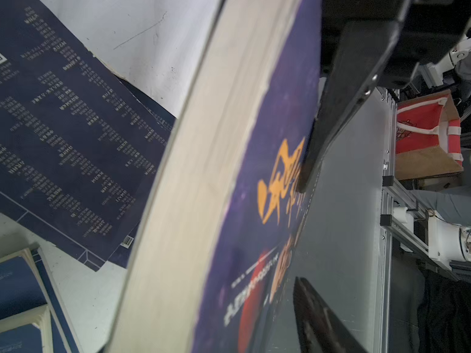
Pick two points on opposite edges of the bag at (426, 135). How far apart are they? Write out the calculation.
Actual span ≈ 26.3 cm
Endpoints: (424, 96), (429, 176)
Span in pixels = √((429 - 424)² + (176 - 96)²) = 80 px
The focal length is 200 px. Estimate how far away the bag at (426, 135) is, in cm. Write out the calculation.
Distance = focal length × actual span / span in pixels = 200 × 26.3 / 80 = 65.8 cm
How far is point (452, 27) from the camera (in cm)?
8.5
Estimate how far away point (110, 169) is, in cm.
18.2
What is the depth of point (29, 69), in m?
0.16
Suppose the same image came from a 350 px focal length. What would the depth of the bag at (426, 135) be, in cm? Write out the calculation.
Distance = focal length × actual span / span in pixels = 350 × 26.3 / 80 = 115.1 cm
